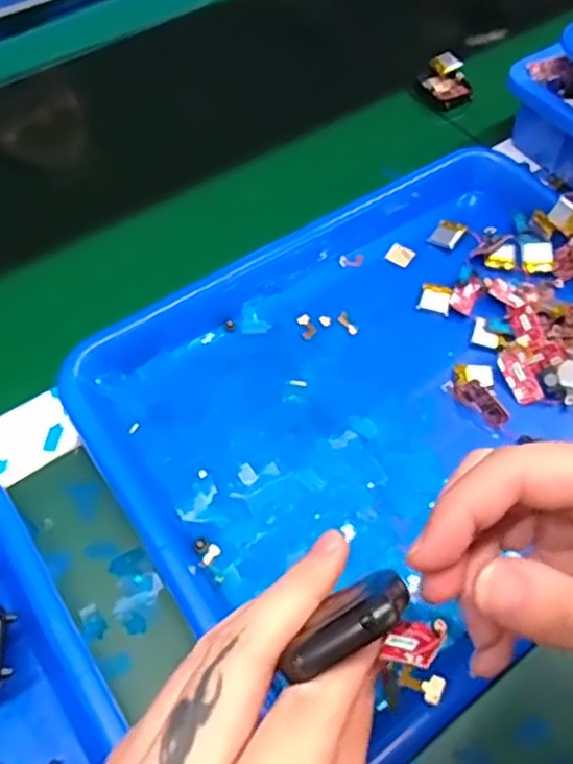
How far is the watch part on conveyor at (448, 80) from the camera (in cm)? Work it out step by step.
Edges: (435, 56), (456, 106)
Real size ≈ 4.5 cm
Apparent size = √((456 − 435)² + (106 − 56)²) = 54 px
Focal length ≈ 710 px
Depth = focal length × real size ÷ apparent size = 710 × 4.5 ÷ 54 = 59.2 cm
